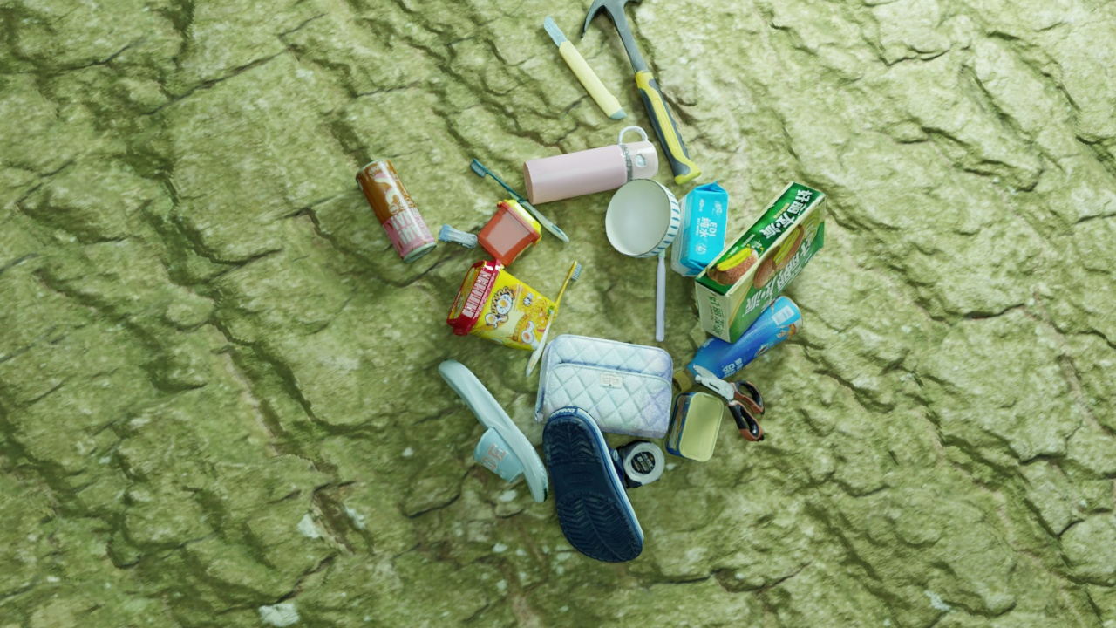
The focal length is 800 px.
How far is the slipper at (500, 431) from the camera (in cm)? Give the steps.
Edge pixels: (438, 368), (545, 500)
True size across the line of sight ≈ 24.0 cm
Size in pixels = √((545 - 438)² + (500 - 368)²) = 170 px
Depth = focal length · true size / size in pixels = 800 · 24.0 / 170 = 112.9 cm
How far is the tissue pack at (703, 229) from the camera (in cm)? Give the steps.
Edge pixels: (710, 183), (694, 277)
True size across the line of sight ≈ 14.3 cm
Size in pixels = √((710 - 694)² + (277 - 183)²) = 95 px
Depth = focal length · true size / size in pixels = 800 · 14.3 / 95 = 120.4 cm
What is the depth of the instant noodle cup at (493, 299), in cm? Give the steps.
Edge pixels: (459, 290), (545, 328)
True size across the line of sight ≈ 13.6 cm
Size in pixels = √((545 - 459)² + (328 - 290)²) = 94 px
Depth = focal length · true size / size in pixels = 800 · 13.6 / 94 = 115.7 cm
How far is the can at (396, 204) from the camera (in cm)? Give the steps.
Edge pixels: (368, 163), (421, 256)
True size across the line of sight ≈ 15.6 cm
Size in pixels = √((421 - 368)² + (256 - 163)²) = 107 px
Depth = focal length · true size / size in pixels = 800 · 15.6 / 107 = 116.6 cm
